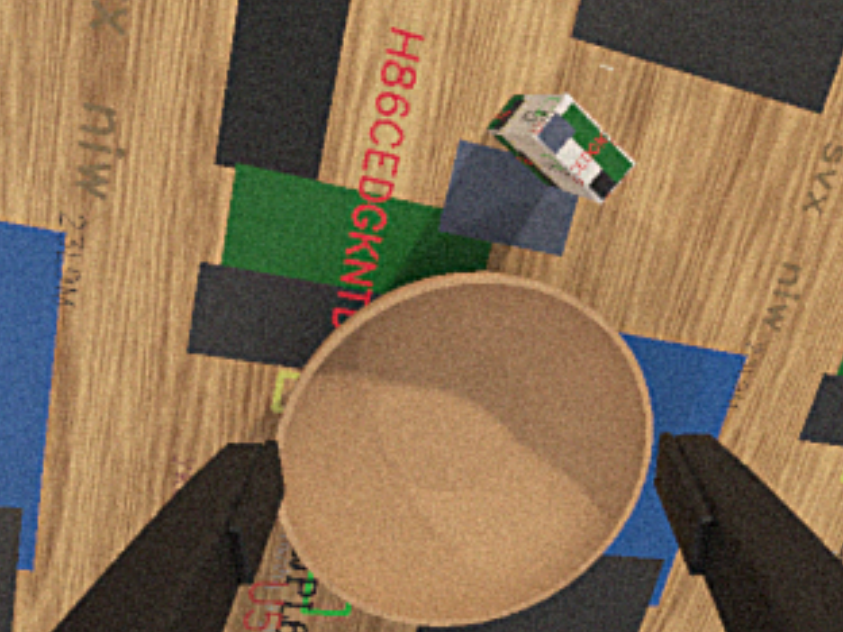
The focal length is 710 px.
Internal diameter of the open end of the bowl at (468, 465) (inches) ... 5.7
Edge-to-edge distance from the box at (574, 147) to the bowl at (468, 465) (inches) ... 1.3
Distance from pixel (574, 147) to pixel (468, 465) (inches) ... 6.1
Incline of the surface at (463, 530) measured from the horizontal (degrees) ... 28
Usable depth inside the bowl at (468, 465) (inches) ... 1.5
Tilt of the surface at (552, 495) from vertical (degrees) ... 57
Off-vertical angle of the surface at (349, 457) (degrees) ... 64
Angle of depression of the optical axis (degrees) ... 71
